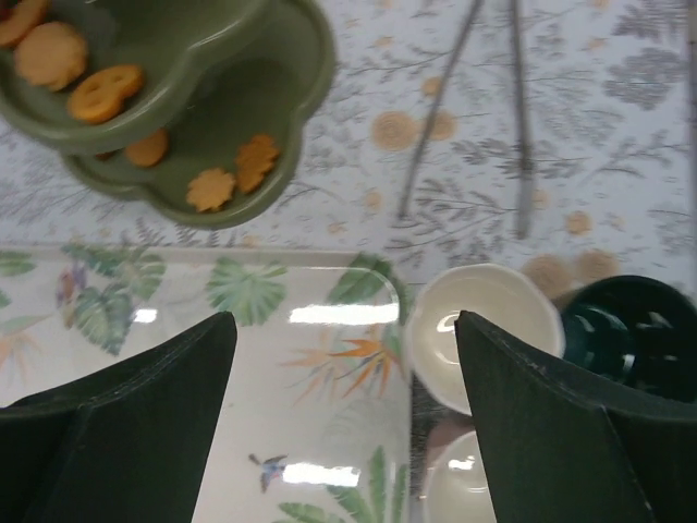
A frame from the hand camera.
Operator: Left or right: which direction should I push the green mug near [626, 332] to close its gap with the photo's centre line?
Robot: Left
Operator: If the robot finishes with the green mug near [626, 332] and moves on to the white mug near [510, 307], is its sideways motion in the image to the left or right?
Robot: Left
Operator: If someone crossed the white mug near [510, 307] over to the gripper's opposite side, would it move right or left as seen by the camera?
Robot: Left
